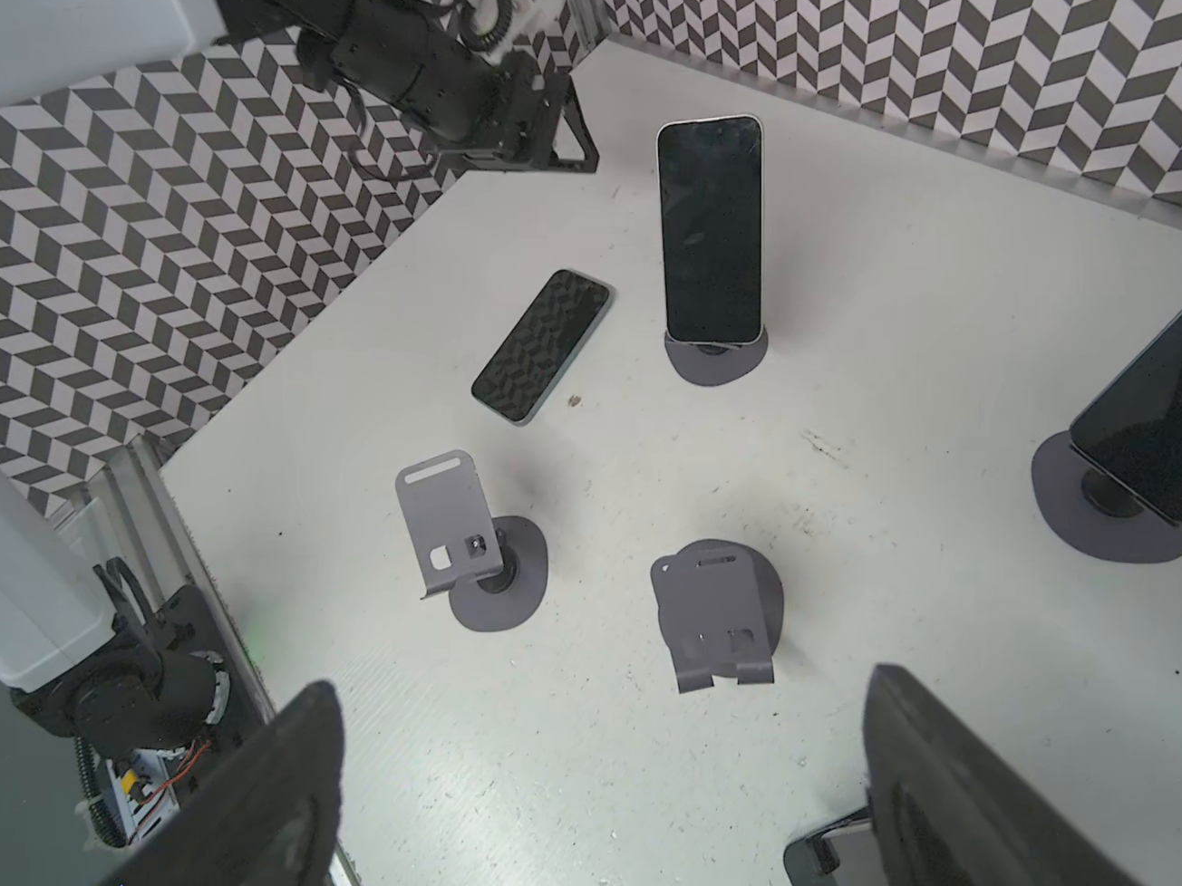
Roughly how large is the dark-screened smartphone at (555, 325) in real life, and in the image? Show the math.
Actual size ≈ 14.7 cm
Edge pixels: (493, 410), (590, 279)
Size in the image = √((590 − 493)² + (410 − 279)²) = 163 px
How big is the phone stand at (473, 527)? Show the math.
Actual size ≈ 13.9 cm
Edge pixels: (452, 451), (502, 629)
Size in the image = √((502 − 452)² + (629 − 451)²) = 185 px
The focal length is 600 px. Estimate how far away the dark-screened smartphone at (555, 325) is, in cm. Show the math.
Depth = focal length × actual size ÷ size in the image = 600 × 14.7 ÷ 163 = 54.1 cm
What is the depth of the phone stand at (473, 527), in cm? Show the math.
Depth = focal length × actual size ÷ size in the image = 600 × 13.9 ÷ 185 = 45.1 cm
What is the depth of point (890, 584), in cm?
39.0
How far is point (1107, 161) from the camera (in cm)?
48.6
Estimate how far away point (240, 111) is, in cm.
60.5
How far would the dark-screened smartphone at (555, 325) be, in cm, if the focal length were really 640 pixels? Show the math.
Depth = focal length × actual size ÷ size in the image = 640 × 14.7 ÷ 163 = 57.7 cm
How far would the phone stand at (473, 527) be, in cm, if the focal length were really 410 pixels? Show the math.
Depth = focal length × actual size ÷ size in the image = 410 × 13.9 ÷ 185 = 30.8 cm
